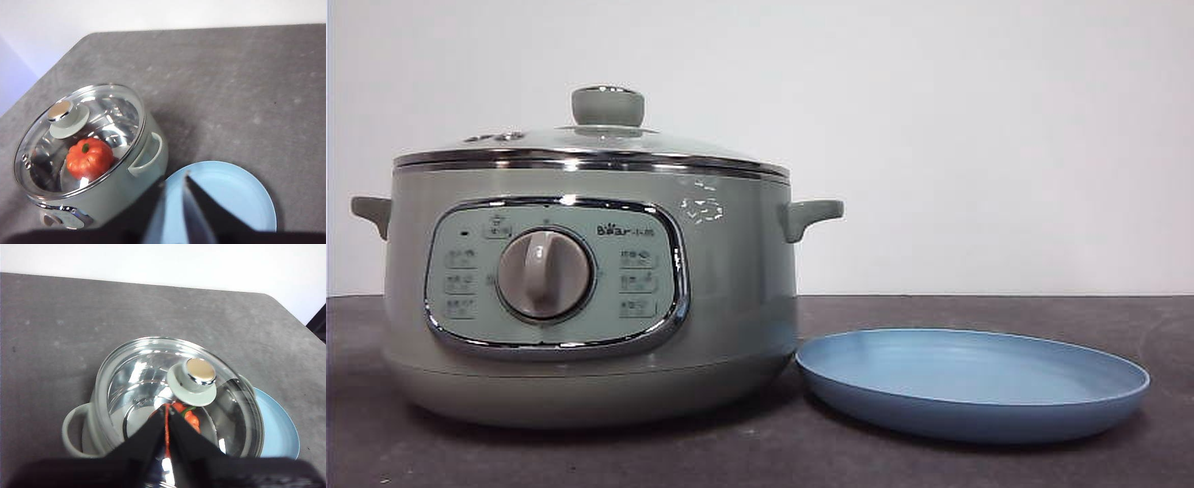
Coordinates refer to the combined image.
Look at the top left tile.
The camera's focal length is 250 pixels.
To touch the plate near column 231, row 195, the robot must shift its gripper 3.8 inches to the right, 6.9 inches down and 9.3 inches forward.
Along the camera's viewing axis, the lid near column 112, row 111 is 19.9 inches out.
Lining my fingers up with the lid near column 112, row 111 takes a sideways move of 4.9 inches to the left.
